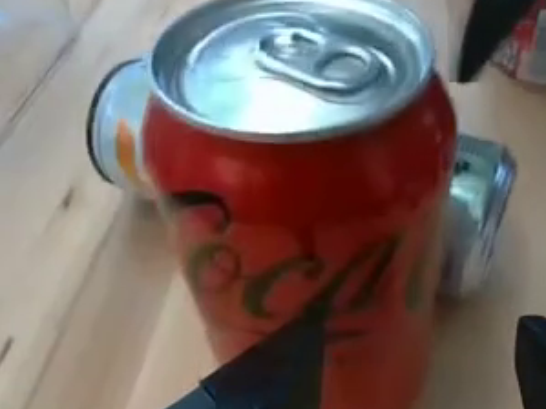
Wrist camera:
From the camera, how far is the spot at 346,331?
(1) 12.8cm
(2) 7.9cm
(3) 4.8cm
1

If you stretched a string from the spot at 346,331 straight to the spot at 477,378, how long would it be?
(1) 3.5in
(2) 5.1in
1

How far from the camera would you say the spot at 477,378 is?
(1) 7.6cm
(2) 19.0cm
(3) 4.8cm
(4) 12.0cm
2

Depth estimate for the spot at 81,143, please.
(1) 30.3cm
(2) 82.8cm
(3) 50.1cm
1

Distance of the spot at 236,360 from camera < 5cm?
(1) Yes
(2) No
2

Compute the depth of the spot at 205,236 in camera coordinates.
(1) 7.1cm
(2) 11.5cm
2

